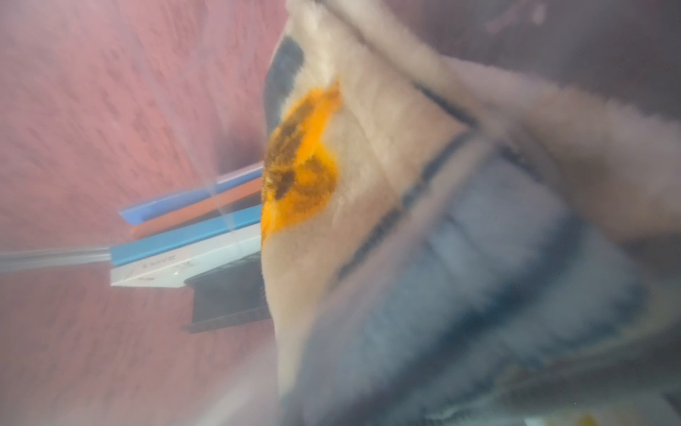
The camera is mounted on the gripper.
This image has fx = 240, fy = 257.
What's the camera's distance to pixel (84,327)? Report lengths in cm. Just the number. 59.6
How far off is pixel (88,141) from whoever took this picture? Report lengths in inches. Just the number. 16.2
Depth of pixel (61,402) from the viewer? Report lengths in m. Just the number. 0.518
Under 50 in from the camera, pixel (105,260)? yes
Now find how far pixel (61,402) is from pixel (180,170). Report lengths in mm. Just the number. 540
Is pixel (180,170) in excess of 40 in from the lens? no
